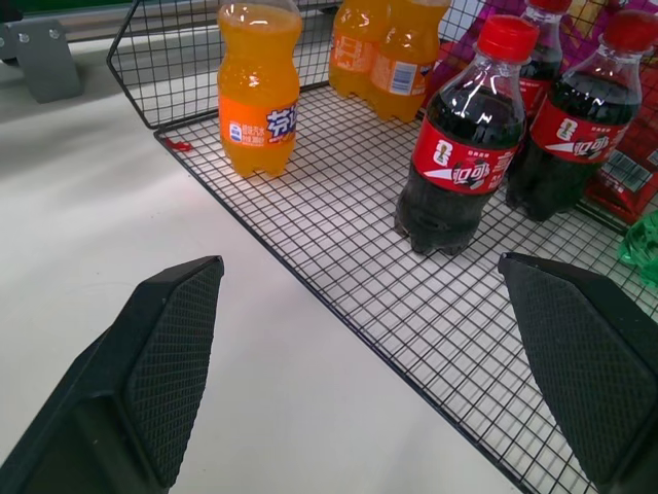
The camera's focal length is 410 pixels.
How wide is the cola bottle at pixel (458, 140) from the gripper's point of view? Use a full sentence.
The cola bottle at pixel (458, 140) is approximately 2.3 inches in width.
What's the real length of the cola bottle at pixel (458, 140), longest dimension? Use a full sentence.
The object referred to as the cola bottle at pixel (458, 140) is roughly 6.1 inches long.
